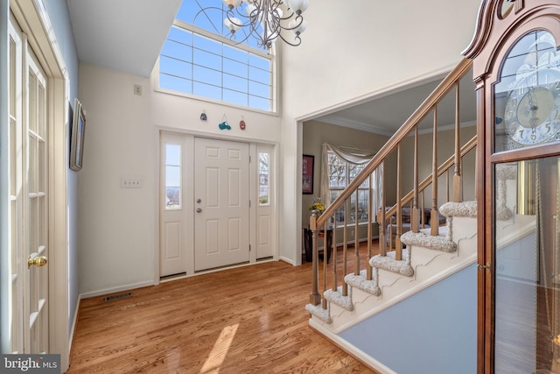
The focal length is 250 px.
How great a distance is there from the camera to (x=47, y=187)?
1660mm

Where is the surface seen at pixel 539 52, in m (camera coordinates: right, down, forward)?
(0.84, -0.44, 0.82)

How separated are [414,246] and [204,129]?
2935 millimetres

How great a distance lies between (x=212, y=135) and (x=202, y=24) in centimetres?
156

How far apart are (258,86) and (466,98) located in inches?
127

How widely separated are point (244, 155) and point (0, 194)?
3.27 m

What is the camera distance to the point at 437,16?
2.20 meters

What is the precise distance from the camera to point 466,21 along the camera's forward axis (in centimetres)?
202

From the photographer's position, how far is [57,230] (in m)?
1.69

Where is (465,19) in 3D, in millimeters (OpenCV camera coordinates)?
(1481, -1332, 2023)

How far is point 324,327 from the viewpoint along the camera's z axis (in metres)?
2.15

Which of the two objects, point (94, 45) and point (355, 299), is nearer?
point (355, 299)

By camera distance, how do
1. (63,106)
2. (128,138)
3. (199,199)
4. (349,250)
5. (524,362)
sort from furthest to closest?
(349,250) > (199,199) > (128,138) > (63,106) > (524,362)

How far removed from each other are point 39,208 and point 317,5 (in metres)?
3.75

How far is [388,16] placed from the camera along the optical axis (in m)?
2.56

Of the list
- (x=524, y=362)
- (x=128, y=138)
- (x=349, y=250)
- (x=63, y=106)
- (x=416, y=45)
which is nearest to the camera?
(x=524, y=362)

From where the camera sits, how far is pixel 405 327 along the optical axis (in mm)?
1613

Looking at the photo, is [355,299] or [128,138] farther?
[128,138]

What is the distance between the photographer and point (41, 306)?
60.0 inches

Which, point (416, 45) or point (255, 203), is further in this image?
point (255, 203)

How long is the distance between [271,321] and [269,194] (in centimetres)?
215

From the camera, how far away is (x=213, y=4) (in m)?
3.64

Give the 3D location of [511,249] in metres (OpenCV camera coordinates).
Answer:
(0.84, 0.23, 0.93)
